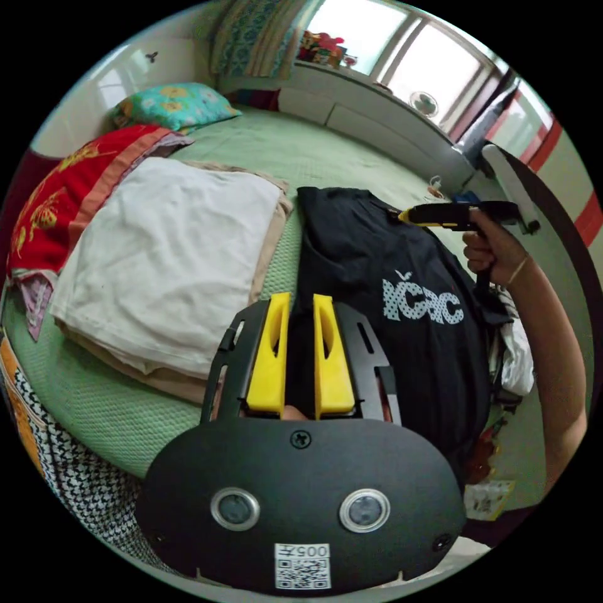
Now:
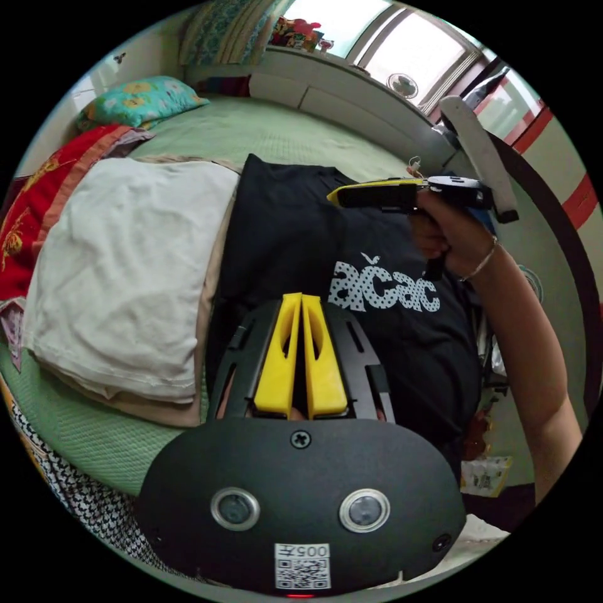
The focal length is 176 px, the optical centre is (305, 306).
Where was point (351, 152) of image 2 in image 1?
[376, 172]
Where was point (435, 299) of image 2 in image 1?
[458, 311]
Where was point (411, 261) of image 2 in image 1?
[436, 277]
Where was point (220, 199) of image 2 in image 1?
[266, 209]
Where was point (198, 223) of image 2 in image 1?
[249, 228]
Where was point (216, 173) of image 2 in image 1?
[261, 185]
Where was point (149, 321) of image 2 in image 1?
[204, 306]
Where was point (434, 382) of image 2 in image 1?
[452, 392]
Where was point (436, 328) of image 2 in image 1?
[454, 340]
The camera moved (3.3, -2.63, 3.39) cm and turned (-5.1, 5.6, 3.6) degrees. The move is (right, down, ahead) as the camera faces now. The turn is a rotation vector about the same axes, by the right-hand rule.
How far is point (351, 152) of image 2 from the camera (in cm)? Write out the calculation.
Match in image 1: (376, 172)
Lens distortion: too large to triangulate
Depth by eye ~ 74.1 cm
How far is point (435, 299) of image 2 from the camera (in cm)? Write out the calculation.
Match in image 1: (458, 311)
Lens distortion: too large to triangulate
Depth by eye ~ 45.6 cm
